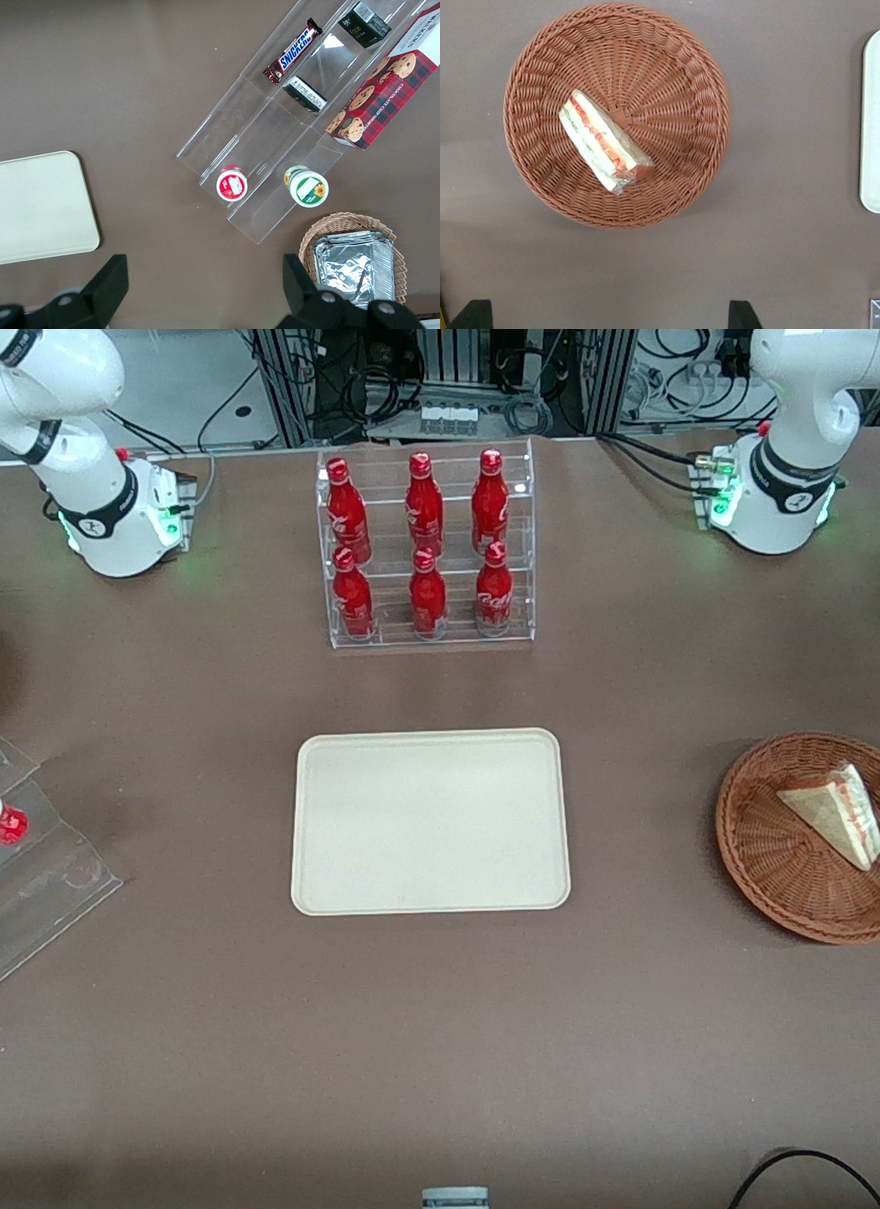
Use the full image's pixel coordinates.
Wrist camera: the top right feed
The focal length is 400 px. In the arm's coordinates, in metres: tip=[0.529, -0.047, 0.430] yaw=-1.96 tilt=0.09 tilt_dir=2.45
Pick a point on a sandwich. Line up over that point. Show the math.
Sandwich: at (602, 141)
Going straight down, the gripper lands at: (639, 146)
Offset right in the image: about -0.044 m
Offset up in the image: about 0.015 m
Image right, in the arm's axes = (cos(yaw), sin(yaw)) = (cos(-1.96), sin(-1.96)) = (-0.379, -0.925)
Image up, in the arm's axes = (-sin(yaw), cos(yaw)) = (0.925, -0.379)
Move = offset right * image right + offset up * image up = -0.044 * (-0.379, -0.925) + 0.015 * (0.925, -0.379) = (0.031, 0.035) m
New position = tip + move = (0.529, -0.047) + (0.031, 0.035) = (0.560, -0.012) m
Distance to move = sqrt(0.031^2 + 0.035^2) = 0.047 m
Lined up before moving (within 0.02 m)? 0.047 >= 0.02, so no
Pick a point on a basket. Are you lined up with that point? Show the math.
Basket: at (538, 163)
Going straight down, the gripper lands at: (639, 146)
Offset right in the image: about -0.141 m
Offset up in the image: about -0.025 m
Image right, in the arm's axes = (cos(yaw), sin(yaw)) = (cos(-1.96), sin(-1.96)) = (-0.379, -0.925)
Image up, in the arm's axes = (-sin(yaw), cos(yaw)) = (0.925, -0.379)
Move = offset right * image right + offset up * image up = -0.141 * (-0.379, -0.925) + (-0.025) * (0.925, -0.379) = (0.030, 0.140) m
New position = tip + move = (0.529, -0.047) + (0.030, 0.140) = (0.559, 0.093) m
Distance to move = sqrt(0.030^2 + 0.140^2) = 0.143 m
Lined up (within 0.02 m)? 0.143 >= 0.02, so no
